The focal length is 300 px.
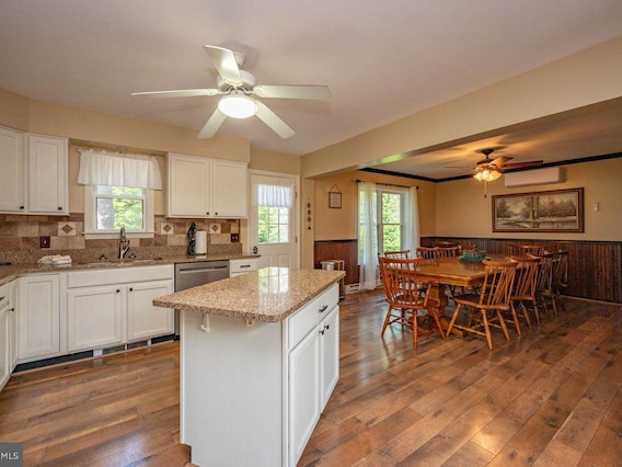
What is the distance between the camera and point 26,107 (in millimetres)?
2651

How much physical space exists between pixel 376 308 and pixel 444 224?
3681mm

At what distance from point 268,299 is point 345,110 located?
227cm

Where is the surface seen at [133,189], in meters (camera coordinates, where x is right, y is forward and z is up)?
(-2.07, 3.43, 0.52)

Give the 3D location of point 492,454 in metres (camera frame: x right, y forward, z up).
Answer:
(0.96, 1.66, -1.18)

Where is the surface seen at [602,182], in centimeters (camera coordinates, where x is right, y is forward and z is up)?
(462, 503, 81)

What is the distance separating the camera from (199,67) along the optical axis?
7.29 feet

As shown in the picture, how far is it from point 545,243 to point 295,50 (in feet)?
18.7

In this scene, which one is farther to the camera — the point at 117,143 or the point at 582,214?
the point at 582,214

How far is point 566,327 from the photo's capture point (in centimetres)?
374

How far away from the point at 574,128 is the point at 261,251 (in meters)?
4.15

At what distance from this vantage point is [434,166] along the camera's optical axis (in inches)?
224

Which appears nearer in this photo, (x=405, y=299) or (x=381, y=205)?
(x=405, y=299)

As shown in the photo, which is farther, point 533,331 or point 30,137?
point 533,331

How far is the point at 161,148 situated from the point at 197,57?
5.21 feet

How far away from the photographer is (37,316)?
247 centimetres

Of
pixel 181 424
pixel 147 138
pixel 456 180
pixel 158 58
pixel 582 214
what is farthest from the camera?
pixel 456 180

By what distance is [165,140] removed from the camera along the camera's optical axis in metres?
3.40

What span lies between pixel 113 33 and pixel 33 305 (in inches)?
88.3

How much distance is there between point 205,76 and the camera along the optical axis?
7.71 feet

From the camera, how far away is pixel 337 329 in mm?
2281

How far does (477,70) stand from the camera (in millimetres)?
2333

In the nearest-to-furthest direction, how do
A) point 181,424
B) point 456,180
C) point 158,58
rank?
point 181,424
point 158,58
point 456,180
